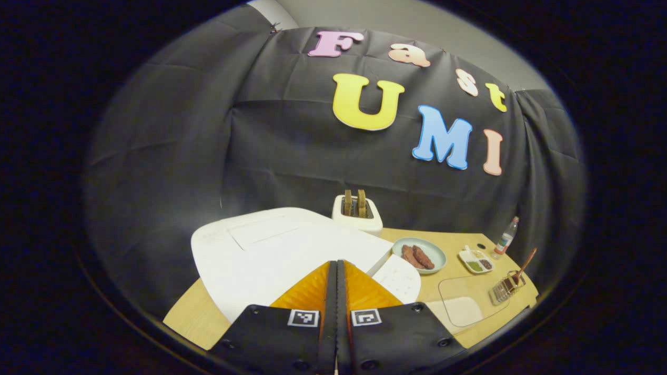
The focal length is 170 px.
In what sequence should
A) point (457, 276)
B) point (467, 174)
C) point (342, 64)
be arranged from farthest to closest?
point (467, 174)
point (342, 64)
point (457, 276)

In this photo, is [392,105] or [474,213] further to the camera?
[474,213]

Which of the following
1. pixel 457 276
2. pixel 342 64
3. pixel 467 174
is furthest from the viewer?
pixel 467 174

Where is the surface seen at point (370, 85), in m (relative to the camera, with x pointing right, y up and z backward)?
(0.178, 0.565, -0.662)

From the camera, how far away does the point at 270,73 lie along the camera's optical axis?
67.4cm

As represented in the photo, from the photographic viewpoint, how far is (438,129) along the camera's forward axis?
2.262 feet

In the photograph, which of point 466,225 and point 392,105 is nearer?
point 392,105

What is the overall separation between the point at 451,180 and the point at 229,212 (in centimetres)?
128.5

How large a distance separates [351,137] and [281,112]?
36.7 cm

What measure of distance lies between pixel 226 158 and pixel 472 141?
1.40 meters

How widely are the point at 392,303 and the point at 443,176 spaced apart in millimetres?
876

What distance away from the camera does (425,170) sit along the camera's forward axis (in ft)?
2.45

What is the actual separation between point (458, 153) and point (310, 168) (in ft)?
2.62

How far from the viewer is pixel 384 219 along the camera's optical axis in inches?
32.62

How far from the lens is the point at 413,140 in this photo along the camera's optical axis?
0.71 meters

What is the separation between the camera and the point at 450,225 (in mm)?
809

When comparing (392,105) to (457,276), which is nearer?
(457,276)

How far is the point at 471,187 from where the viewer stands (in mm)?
740

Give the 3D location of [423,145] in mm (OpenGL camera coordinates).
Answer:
(443, 238, -719)

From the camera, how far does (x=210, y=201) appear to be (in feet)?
2.40

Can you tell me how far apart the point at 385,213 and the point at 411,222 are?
6.69 inches

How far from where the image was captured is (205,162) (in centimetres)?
66.2

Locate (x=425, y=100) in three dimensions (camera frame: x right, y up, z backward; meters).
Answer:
(0.468, 0.506, -0.653)
